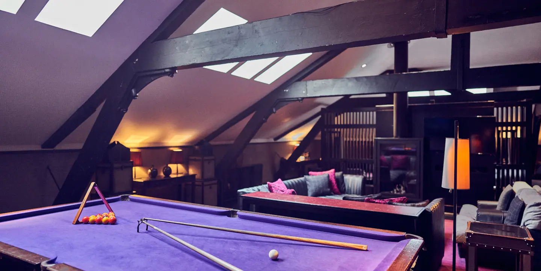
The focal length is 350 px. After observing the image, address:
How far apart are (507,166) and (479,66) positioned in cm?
258

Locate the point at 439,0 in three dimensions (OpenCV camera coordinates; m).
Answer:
(1.09, -0.87, 2.25)

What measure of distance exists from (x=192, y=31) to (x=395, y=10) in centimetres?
265

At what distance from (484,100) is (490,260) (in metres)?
5.04

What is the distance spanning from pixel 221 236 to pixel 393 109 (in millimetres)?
7256

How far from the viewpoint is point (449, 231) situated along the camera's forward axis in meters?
5.58

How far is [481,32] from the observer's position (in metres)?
6.43

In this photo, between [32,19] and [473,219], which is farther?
[473,219]

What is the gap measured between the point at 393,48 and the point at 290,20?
559cm

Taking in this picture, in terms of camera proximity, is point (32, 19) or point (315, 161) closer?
point (32, 19)

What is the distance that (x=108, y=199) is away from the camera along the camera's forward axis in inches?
133

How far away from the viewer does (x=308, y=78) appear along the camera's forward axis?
753cm

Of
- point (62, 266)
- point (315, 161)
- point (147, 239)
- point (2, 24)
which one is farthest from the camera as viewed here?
point (315, 161)

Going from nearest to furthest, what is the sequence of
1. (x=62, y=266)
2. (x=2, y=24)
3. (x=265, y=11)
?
(x=62, y=266), (x=2, y=24), (x=265, y=11)

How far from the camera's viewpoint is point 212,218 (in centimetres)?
270

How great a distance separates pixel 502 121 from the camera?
289 inches

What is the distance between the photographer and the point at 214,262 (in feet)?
5.71

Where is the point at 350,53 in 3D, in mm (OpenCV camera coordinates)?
(1610, -1648, 6992)

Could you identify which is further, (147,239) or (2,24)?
(2,24)

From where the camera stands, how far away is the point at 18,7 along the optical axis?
2969 millimetres

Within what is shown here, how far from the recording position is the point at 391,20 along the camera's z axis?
2.41 meters

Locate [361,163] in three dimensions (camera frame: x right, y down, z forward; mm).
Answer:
(2248, 700, 8555)

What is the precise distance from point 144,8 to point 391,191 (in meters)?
5.99
